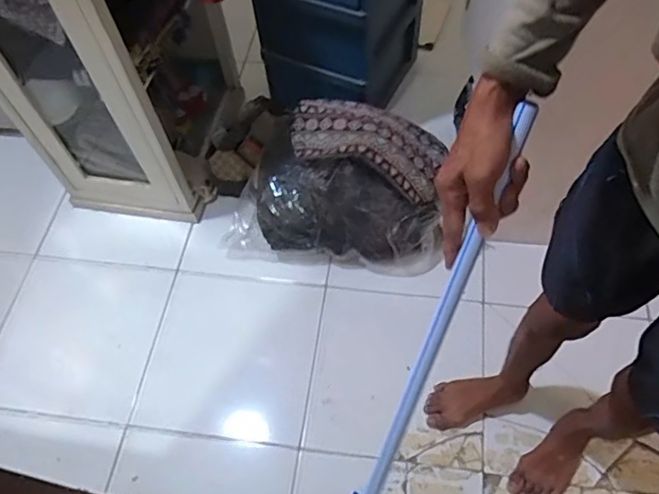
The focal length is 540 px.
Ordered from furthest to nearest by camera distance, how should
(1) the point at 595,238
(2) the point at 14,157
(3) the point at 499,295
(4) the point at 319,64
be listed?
(2) the point at 14,157, (4) the point at 319,64, (3) the point at 499,295, (1) the point at 595,238

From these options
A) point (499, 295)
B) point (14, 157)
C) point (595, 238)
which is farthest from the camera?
point (14, 157)

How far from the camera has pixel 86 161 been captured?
140.2 centimetres

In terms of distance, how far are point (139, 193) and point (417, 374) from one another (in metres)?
1.087

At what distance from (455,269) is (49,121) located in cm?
116.1

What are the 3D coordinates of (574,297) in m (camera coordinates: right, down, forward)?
(0.335, 0.069, 0.730)

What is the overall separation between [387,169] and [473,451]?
65.7 cm

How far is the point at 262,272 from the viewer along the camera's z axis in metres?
1.425

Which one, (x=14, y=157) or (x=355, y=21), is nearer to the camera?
(x=355, y=21)

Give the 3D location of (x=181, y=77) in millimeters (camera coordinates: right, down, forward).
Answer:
(-419, -479, 1540)

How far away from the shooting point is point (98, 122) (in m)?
1.351

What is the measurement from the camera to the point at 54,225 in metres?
1.532

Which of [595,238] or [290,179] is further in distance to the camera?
[290,179]

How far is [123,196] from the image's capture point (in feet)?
4.813

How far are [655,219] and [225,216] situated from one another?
43.04 inches

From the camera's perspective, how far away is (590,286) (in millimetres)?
694

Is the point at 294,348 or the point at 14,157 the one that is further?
the point at 14,157

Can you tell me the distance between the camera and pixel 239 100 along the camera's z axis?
1.669 meters

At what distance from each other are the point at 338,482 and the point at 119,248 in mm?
854

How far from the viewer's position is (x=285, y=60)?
144.6 cm

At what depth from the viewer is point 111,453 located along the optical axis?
123.1 centimetres

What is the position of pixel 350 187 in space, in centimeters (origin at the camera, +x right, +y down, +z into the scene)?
(4.9, -14.1, 128.3)

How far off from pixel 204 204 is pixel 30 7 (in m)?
0.618
